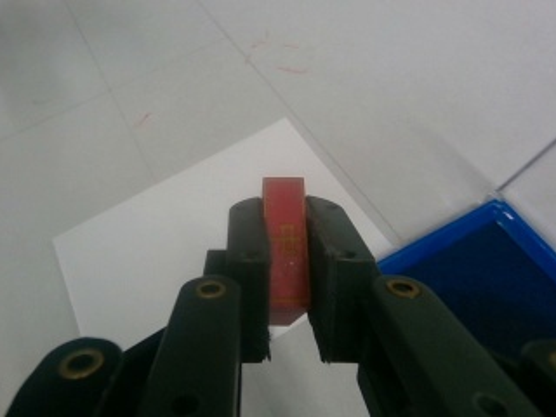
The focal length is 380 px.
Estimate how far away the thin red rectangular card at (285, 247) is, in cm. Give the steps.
Actual size ≈ 3.9 cm
Endpoints: (283, 177), (289, 323)
Size in pixels = √((289 - 283)² + (323 - 177)²) = 146 px
Depth = focal length × actual size / size in pixels = 380 × 3.9 / 146 = 10.2 cm
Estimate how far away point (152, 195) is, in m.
0.210
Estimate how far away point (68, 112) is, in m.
0.251
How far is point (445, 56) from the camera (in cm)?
23.6
